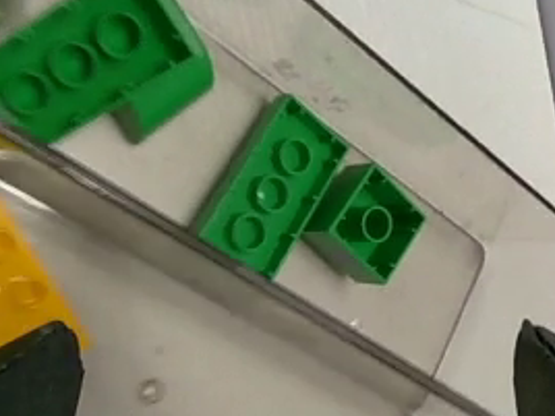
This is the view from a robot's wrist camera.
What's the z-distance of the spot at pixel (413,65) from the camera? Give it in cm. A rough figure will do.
33 centimeters.
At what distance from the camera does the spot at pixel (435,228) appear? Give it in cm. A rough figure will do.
34 centimeters.
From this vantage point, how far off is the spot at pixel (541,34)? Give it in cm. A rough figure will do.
37 centimeters.
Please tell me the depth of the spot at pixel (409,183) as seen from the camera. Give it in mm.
322 millimeters.
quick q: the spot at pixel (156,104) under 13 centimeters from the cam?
Nope.
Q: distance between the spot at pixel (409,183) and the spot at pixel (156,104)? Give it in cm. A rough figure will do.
11 centimeters.
